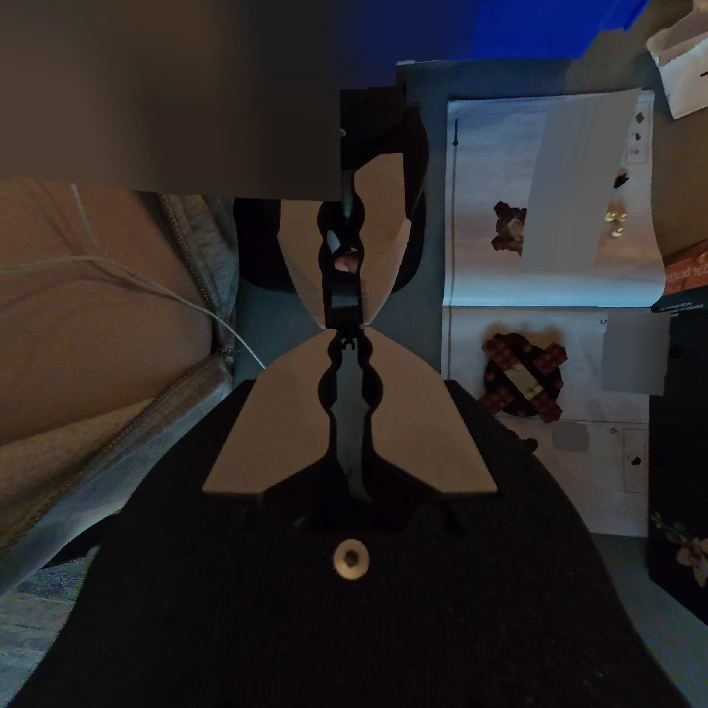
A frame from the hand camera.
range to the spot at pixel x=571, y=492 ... 10.3 inches.
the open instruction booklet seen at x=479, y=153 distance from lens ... 11.0 inches.
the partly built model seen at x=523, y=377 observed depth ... 10.2 inches.
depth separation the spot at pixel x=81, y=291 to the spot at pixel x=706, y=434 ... 2.5 inches.
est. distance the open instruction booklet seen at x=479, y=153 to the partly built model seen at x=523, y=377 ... 8.3 inches.
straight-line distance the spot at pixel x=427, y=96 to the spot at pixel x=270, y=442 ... 14.0 inches.
